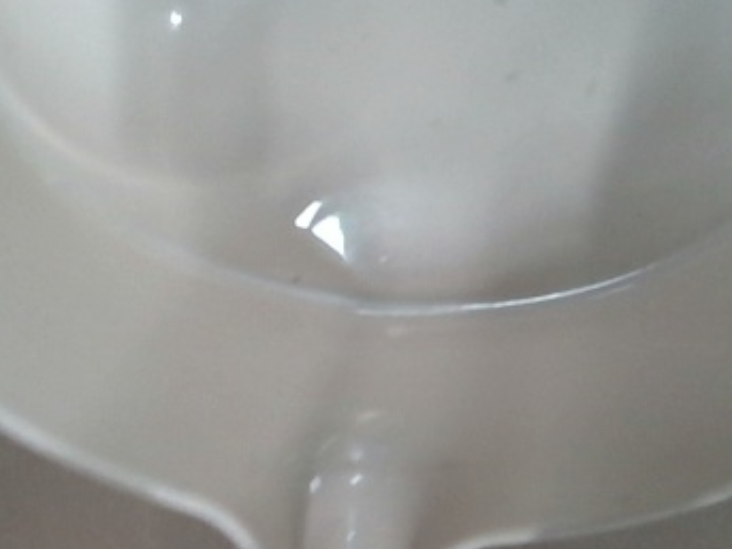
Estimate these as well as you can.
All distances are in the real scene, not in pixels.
- d(the spot at pixel x=97, y=80, the spot at pixel x=596, y=118): 10.2 centimetres
- the spot at pixel x=485, y=458 range from camera: 16.6 centimetres
- straight-line distance the spot at pixel x=308, y=291 to the spot at pixel x=464, y=165: 4.5 centimetres
- the spot at pixel x=308, y=291 z distance from camera: 18.9 centimetres
- true distance the spot at pixel x=485, y=458 to the spot at pixel x=598, y=214: 5.7 centimetres
- the spot at pixel x=97, y=80 range from camera: 17.4 centimetres
- the spot at pixel x=464, y=165 range from camera: 17.7 centimetres
- sensor-to-spot at pixel x=596, y=118 distance: 17.1 centimetres
